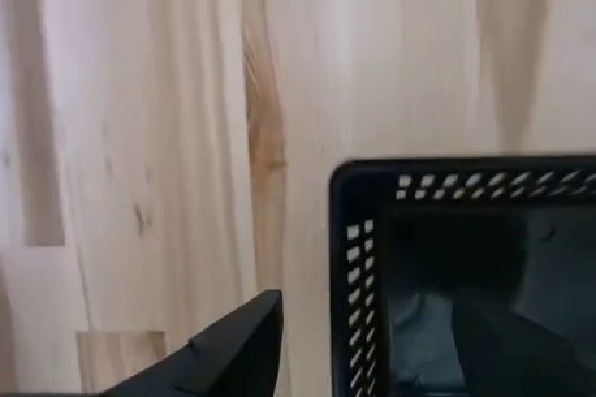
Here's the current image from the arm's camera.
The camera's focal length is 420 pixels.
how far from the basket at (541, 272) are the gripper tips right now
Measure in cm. My estimate: 9 cm.
